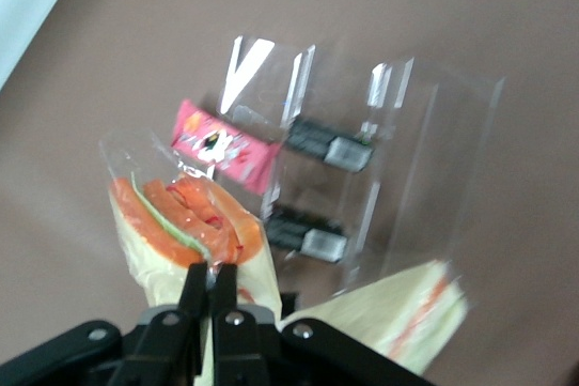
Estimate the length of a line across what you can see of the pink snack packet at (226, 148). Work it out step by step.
True span ≈ 11.6 cm
Edge pixels: (175, 124), (270, 170)
Span in the image = sqrt((270 - 175)^2 + (170 - 124)^2) = 106 px
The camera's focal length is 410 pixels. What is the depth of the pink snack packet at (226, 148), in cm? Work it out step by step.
Depth = focal length * true span / span in the image = 410 * 11.6 / 106 = 44.9 cm
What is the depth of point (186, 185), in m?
0.224
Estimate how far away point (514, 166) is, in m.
0.469
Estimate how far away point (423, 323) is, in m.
0.305
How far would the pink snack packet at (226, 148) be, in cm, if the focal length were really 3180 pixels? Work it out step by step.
Depth = focal length * true span / span in the image = 3180 * 11.6 / 106 = 348.0 cm
